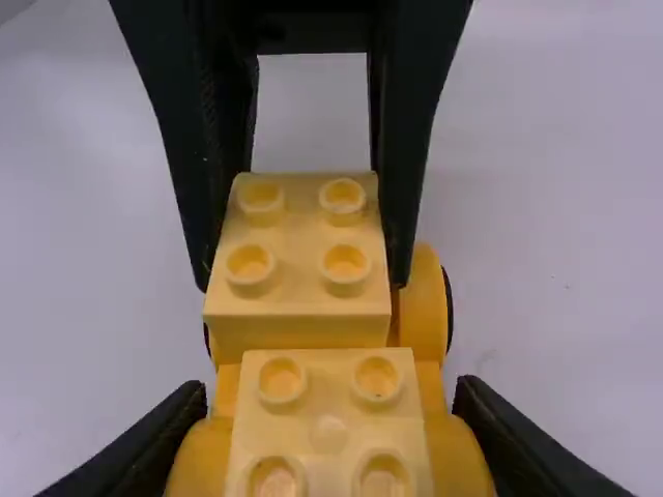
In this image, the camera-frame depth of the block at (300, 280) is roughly 7 centimeters.
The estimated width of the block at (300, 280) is 3 centimeters.
